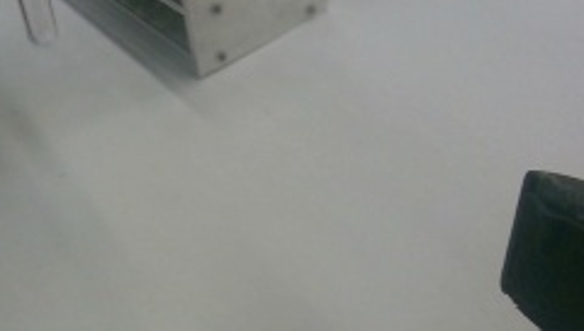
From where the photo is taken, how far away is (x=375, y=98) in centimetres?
29.2

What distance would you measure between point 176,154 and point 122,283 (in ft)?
0.26

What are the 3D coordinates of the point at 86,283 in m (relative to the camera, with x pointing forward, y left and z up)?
(0.215, 0.088, -0.051)

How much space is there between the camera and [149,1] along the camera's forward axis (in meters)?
0.32

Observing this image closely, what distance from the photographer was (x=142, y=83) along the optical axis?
31.3 centimetres

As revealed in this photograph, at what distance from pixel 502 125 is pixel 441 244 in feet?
0.26

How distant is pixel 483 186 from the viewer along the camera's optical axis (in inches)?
9.75

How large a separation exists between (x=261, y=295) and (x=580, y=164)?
153 mm

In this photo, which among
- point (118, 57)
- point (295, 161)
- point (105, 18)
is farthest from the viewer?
point (105, 18)

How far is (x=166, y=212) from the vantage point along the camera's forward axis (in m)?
0.24

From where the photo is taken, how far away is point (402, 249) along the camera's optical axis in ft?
0.74

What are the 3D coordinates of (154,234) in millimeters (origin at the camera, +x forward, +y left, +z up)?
(233, 63, -31)

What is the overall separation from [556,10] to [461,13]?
5.1 cm

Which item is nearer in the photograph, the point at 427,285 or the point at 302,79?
the point at 427,285

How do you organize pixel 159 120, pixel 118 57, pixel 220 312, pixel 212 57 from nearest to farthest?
1. pixel 220 312
2. pixel 159 120
3. pixel 212 57
4. pixel 118 57

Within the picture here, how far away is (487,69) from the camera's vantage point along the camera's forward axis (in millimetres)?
305

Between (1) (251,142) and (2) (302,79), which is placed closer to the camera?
(1) (251,142)

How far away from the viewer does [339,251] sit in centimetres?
22.4

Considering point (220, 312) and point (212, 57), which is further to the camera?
point (212, 57)

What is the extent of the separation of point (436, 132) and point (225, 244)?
11.9 centimetres

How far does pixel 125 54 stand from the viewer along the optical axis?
1.101 feet

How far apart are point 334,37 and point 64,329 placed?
0.23 metres

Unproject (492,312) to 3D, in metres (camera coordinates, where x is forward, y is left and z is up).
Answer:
(0.204, -0.072, -0.054)
